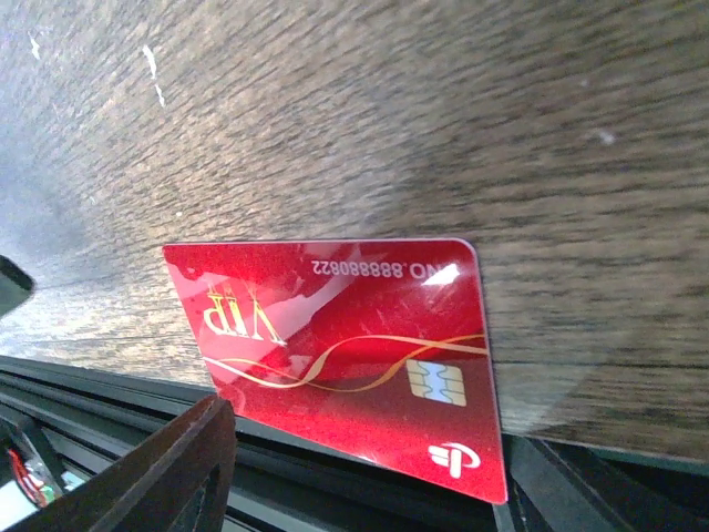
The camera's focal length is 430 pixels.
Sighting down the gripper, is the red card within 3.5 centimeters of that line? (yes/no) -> Yes
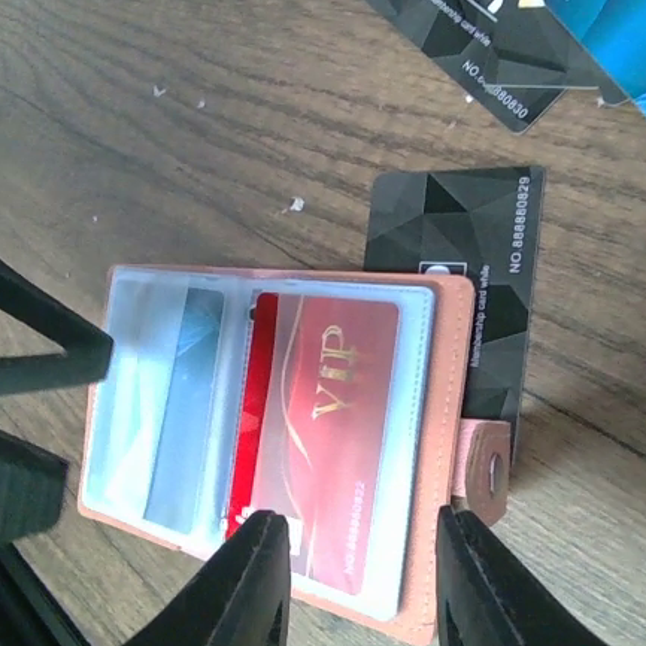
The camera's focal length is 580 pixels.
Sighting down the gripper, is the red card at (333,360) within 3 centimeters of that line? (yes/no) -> Yes
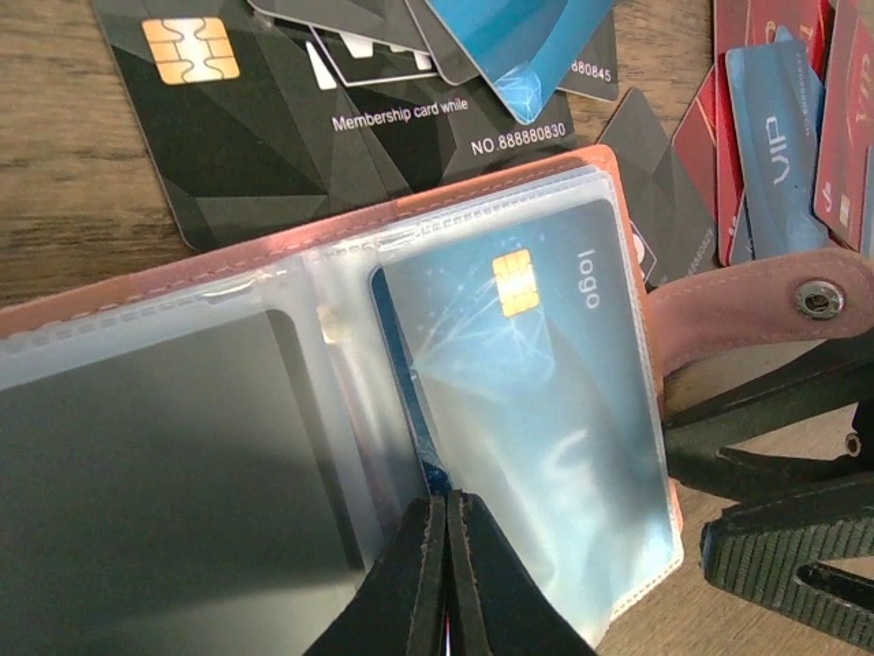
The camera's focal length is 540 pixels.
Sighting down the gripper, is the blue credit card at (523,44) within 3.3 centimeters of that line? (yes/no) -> No
